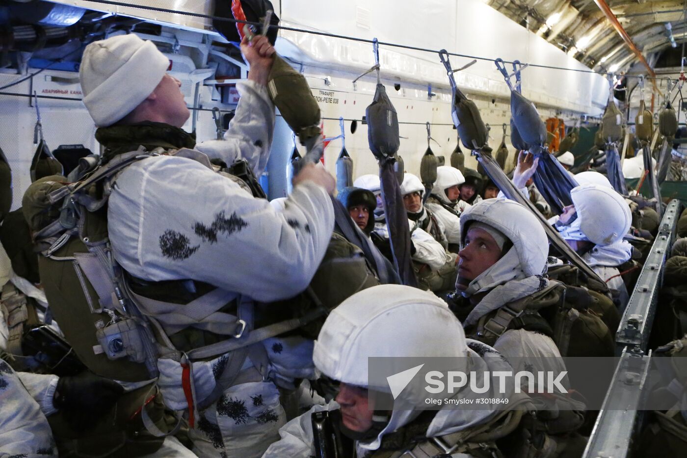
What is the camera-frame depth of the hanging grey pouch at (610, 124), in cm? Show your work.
Opposite edges: (611, 100), (612, 142)
Real size across the line of sight ≈ 38.8 cm
Size in pixels = sqrt((612 - 611)^2 + (142 - 100)^2) = 42 px
Focal length ≈ 550 px
Depth = focal length * real size / size in pixels = 550 * 38.8 / 42 = 508.1 cm
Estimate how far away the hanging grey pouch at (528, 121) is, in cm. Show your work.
Opposite edges: (511, 91), (541, 150)
Real size across the line of sight ≈ 34.8 cm
Size in pixels = sqrt((541 - 511)^2 + (150 - 91)^2) = 66 px
Depth = focal length * real size / size in pixels = 550 * 34.8 / 66 = 290.0 cm
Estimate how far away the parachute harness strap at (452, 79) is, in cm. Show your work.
Opposite edges: (476, 59), (453, 100)
Real size across the line of sight ≈ 21.0 cm
Size in pixels = sqrt((476 - 453)^2 + (100 - 59)^2) = 47 px
Depth = focal length * real size / size in pixels = 550 * 21.0 / 47 = 245.7 cm
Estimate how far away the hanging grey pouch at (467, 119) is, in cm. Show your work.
Opposite edges: (456, 94), (481, 148)
Real size across the line of sight ≈ 28.0 cm
Size in pixels = sqrt((481 - 456)^2 + (148 - 94)^2) = 60 px
Depth = focal length * real size / size in pixels = 550 * 28.0 / 60 = 256.7 cm
